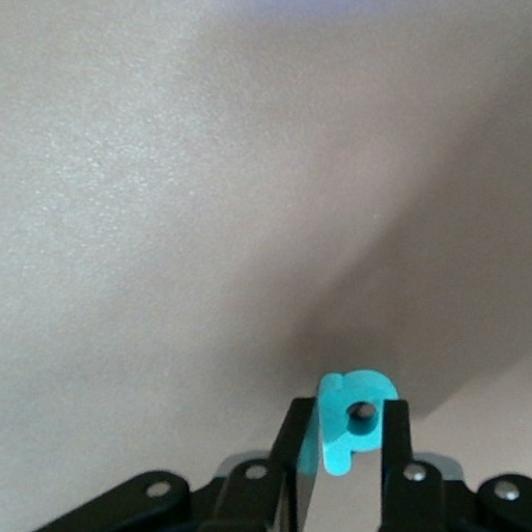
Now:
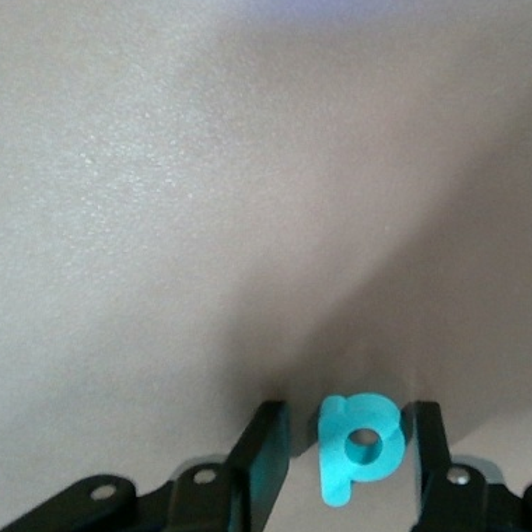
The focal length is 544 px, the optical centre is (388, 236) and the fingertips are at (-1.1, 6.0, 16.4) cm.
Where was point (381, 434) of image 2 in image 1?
[376, 407]
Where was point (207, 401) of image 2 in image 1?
[214, 383]
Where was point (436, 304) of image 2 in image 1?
[420, 284]
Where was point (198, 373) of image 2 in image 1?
[204, 358]
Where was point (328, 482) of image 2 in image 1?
[330, 453]
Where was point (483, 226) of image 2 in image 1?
[461, 211]
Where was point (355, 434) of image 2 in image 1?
[353, 407]
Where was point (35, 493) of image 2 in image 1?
[58, 477]
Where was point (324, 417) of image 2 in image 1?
[323, 394]
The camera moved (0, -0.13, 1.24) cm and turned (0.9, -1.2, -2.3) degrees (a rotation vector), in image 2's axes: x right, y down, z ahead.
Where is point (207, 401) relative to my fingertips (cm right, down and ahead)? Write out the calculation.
Same point in image 1: (214, 383)
Lens distortion: small
Without the rotation = (214, 383) rotated by (-0.9, 1.2, 2.3) degrees = (220, 384)
Parallax in y = 384 - 401 = -17 px
Pixels from centre = 384 - 236 = 148 px
Depth = (focal length * move down - pixels from centre * move ahead) / parallax = (544 * (-0.13) - 148 * 1.24) / (-17) = (-70.72 - 183.52) / (-17) = -254.24 / (-17) = 15.0 cm
Right of the camera = (x - centre x) * depth / focal length = (207 - 388) * 15.0 / 544 = -5.0 cm
Down from the camera = (y - centre y) * depth / focal length = (401 - 236) * 15.0 / 544 = 4.5 cm
From the fingertips = (right, down, depth) - fingertips = (-5.0, 4.5, 15.0) - (-1.1, 6.0, 16.4) = (-3.9, -1.5, -1.4) cm
If I closed now, would that point be between the fingertips? maybe
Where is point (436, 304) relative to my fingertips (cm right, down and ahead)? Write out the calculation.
Same point in image 1: (420, 284)
Lens distortion: small
Without the rotation = (420, 284) rotated by (-0.9, 1.2, 2.3) degrees = (429, 294)
Parallax in y = 294 - 304 = -10 px
Pixels from centre = 294 - 236 = 58 px
Depth = (focal length * move down - pixels from centre * move ahead) / parallax = (544 * (-0.13) - 58 * 1.24) / (-10) = (-70.72 - 71.92) / (-10) = -142.64 / (-10) = 14.3 cm
Right of the camera = (x - centre x) * depth / focal length = (436 - 388) * 14.3 / 544 = 1.3 cm
Down from the camera = (y - centre y) * depth / focal length = (304 - 236) * 14.3 / 544 = 1.8 cm
From the fingertips = (right, down, depth) - fingertips = (1.3, 1.8, 14.3) - (-1.1, 6.0, 16.4) = (2.4, -4.2, -2.1) cm
If I closed now, would that point be between the fingertips? no
